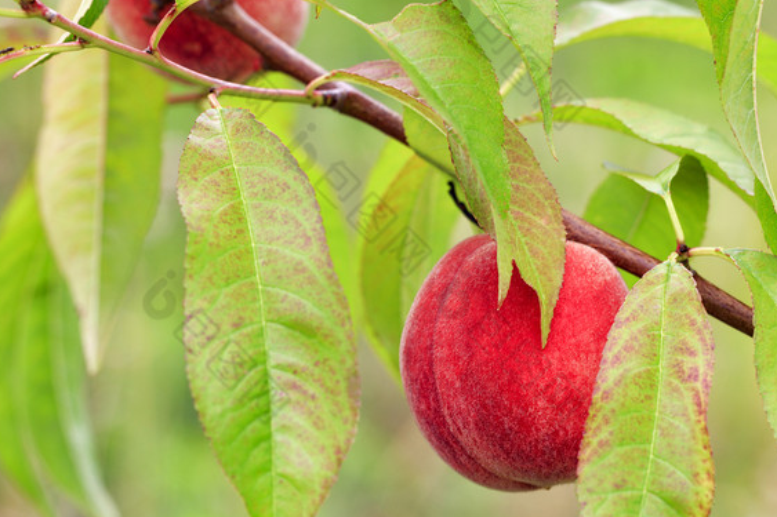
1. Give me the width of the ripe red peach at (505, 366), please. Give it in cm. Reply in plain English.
The physical width of the ripe red peach at (505, 366) comes out to 6.2 centimetres.
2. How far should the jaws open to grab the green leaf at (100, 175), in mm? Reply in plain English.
Width-wise, the green leaf at (100, 175) comes in at 38 millimetres.
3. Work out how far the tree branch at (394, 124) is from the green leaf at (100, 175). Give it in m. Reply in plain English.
The 3D distance between the tree branch at (394, 124) and the green leaf at (100, 175) comes to 0.130 metres.
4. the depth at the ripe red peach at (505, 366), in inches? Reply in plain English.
Seen from the camera, the ripe red peach at (505, 366) lies at a depth of 13.1 inches.
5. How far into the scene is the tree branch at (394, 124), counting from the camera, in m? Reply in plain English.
The camera is separated from the tree branch at (394, 124) by 0.357 metres.
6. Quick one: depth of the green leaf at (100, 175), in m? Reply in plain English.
The green leaf at (100, 175) lies at roughly 0.449 metres from the camera.
